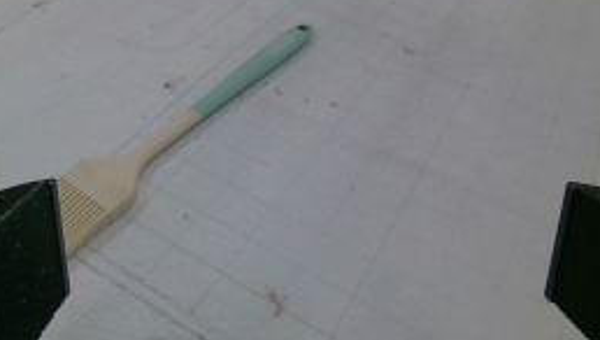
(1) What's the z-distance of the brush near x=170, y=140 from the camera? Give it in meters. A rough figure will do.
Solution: ~0.24 m
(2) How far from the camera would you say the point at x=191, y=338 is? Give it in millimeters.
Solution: ~176 mm
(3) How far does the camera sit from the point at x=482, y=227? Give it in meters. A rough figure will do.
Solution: ~0.23 m
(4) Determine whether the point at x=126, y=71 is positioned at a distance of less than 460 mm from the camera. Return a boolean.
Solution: true
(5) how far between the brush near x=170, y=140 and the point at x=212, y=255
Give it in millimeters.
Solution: ~66 mm
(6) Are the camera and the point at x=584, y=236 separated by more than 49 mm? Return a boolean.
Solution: true
